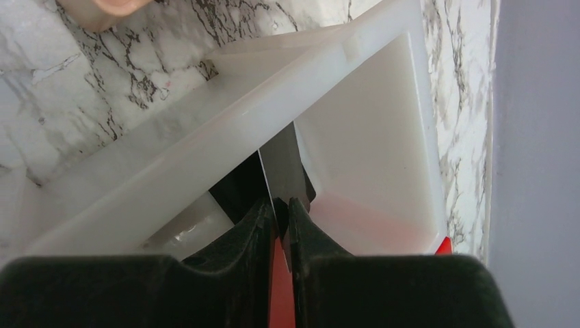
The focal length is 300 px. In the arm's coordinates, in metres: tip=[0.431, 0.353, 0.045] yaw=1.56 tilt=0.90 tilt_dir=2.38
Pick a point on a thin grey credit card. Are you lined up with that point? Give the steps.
Thin grey credit card: pixel (284, 164)
Going straight down, the gripper lands at: (255, 191)
Error right in the picture: about 0.007 m
Error up in the picture: about 0.018 m
Picture right, in the arm's axes = (cos(yaw), sin(yaw)) = (cos(1.56), sin(1.56)) = (0.011, 1.000)
Picture up, in the arm's axes = (-sin(yaw), cos(yaw)) = (-1.000, 0.011)
Move = error right * picture right + error up * picture up = 0.007 * (0.011, 1.000) + 0.018 * (-1.000, 0.011) = (-0.018, 0.007) m
New position = tip + move = (0.431, 0.353) + (-0.018, 0.007) = (0.413, 0.360) m
Distance to move = sqrt((-0.018)^2 + 0.007^2) = 0.019 m
Lined up (within 0.02 m)? 0.019 < 0.02, so yes
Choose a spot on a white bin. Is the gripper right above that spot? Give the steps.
White bin: pixel (356, 137)
Going straight down, the gripper lands at: (255, 191)
Error right in the picture: about 0.028 m
Error up in the picture: about 0.033 m
Picture right, in the arm's axes = (cos(yaw), sin(yaw)) = (cos(1.56), sin(1.56)) = (0.011, 1.000)
Picture up, in the arm's axes = (-sin(yaw), cos(yaw)) = (-1.000, 0.011)
Move = error right * picture right + error up * picture up = 0.028 * (0.011, 1.000) + 0.033 * (-1.000, 0.011) = (-0.033, 0.028) m
New position = tip + move = (0.431, 0.353) + (-0.033, 0.028) = (0.398, 0.381) m
Distance to move = sqrt((-0.033)^2 + 0.028^2) = 0.043 m
Lined up (within 0.02 m)? 0.043 >= 0.02, so no
